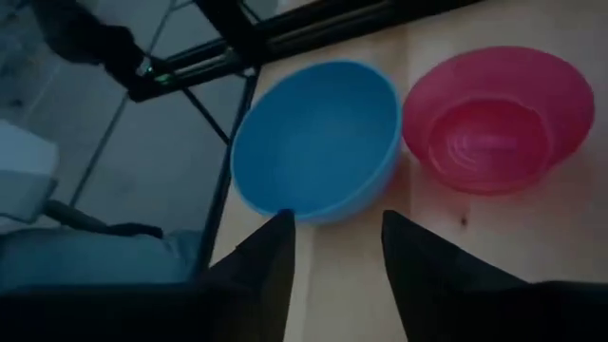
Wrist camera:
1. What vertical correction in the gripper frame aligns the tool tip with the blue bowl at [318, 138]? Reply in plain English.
The TCP, moving up or down in the gripper frame to center on the blue bowl at [318, 138], needs to go 2.4 cm down.
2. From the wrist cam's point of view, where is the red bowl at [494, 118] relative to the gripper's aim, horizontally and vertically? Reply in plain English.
To point right at the red bowl at [494, 118], I need to shift 14.9 cm right and 0.7 cm up.
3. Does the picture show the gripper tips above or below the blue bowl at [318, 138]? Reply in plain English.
The gripper tips appear below the blue bowl at [318, 138] in the picture.
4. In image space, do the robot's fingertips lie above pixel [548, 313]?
Yes.
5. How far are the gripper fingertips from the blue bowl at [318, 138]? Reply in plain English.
The straight-line distance between the gripper tips and the blue bowl at [318, 138] is 21.6 cm.
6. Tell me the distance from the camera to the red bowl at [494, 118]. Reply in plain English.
The red bowl at [494, 118] lies at roughly 26.1 cm from the camera.
